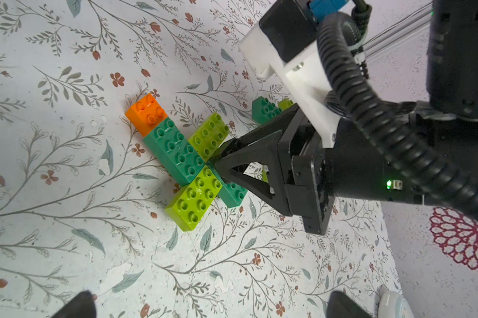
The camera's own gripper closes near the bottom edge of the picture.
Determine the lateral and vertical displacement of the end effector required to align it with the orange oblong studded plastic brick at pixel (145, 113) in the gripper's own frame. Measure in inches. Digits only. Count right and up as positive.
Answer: [-2.9, +0.7]
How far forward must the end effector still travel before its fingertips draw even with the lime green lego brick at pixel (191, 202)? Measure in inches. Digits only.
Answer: 5.6
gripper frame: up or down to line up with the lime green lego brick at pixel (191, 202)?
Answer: down
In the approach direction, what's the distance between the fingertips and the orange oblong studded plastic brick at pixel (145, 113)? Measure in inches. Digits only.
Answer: 7.6
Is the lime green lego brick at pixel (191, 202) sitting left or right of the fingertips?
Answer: left
